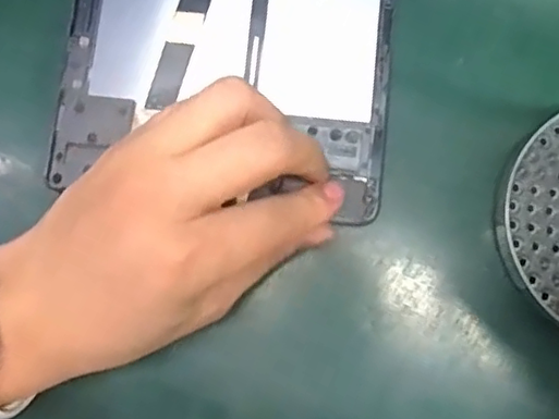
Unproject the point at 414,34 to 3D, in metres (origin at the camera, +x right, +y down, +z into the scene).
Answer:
(0.069, -0.089, 0.324)

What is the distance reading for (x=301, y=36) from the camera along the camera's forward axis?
0.994 ft

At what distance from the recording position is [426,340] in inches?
12.40

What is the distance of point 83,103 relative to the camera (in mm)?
303

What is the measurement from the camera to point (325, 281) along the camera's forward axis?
0.323 metres

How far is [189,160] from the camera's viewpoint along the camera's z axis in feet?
0.794

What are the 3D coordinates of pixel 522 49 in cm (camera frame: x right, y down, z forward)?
(12.4, -8.2, 32.3)

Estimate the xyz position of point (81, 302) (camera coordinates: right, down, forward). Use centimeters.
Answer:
(-7.2, 3.3, 25.0)

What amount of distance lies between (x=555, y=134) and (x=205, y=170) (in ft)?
0.571

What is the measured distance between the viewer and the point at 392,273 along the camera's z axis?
1.042ft

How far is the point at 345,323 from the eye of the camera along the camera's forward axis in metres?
0.320

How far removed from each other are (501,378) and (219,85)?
0.618 ft

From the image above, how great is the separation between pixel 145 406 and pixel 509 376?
0.171 meters

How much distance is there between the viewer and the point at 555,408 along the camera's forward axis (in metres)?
0.310

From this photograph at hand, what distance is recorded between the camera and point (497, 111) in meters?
0.322
